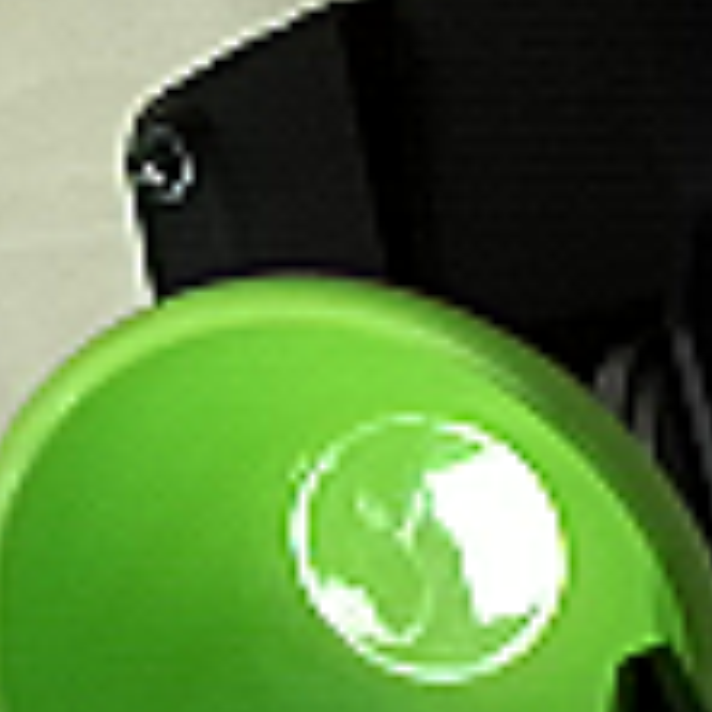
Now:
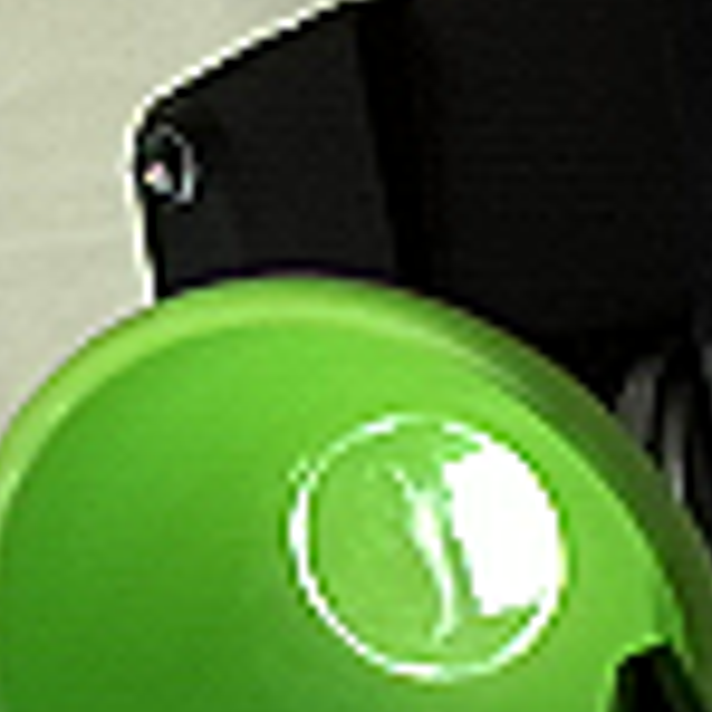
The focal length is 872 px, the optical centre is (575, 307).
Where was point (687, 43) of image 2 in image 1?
[661, 43]
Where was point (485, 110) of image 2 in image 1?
[470, 108]
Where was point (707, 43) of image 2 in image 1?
[679, 43]
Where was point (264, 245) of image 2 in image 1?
[256, 241]
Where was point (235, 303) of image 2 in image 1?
moved
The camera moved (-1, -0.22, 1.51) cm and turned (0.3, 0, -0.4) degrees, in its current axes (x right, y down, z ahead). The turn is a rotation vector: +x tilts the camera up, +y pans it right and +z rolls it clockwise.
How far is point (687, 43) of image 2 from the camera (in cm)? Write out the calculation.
Same point in image 1: (661, 43)
Lens distortion: small
Without the rotation = (661, 43) rotated by (-0.3, 0, 0.4) degrees = (663, 49)
Shift in x = 663 - 687 = -24 px
Pixels from centre = 663 - 575 = 88 px
Depth = (focal length * move right - pixels from centre * move ahead) / shift = (872 * (-1) - 88 * 1.51) / (-24) = (-872 - 132.88) / (-24) = -1004.88 / (-24) = 41.9 cm
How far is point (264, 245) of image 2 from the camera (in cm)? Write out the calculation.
Same point in image 1: (256, 241)
Lens distortion: small
Without the rotation = (256, 241) rotated by (-0.3, 0, 0.4) degrees = (257, 243)
Shift in x = 257 - 264 = -7 px, too small to triangulate
Estimated depth: about 57.5 cm
